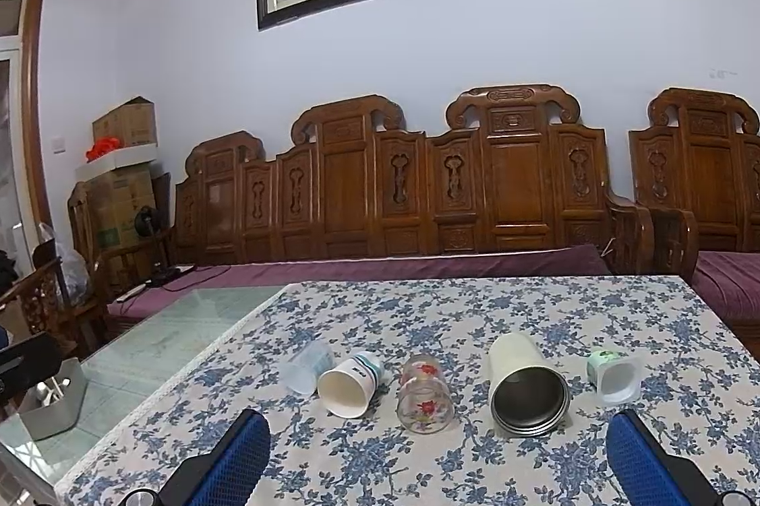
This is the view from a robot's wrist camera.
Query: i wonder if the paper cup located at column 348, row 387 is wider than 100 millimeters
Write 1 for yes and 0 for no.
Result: 0
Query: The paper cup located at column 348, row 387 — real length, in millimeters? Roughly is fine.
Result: 93
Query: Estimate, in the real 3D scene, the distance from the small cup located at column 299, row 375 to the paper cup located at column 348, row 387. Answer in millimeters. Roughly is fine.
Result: 115
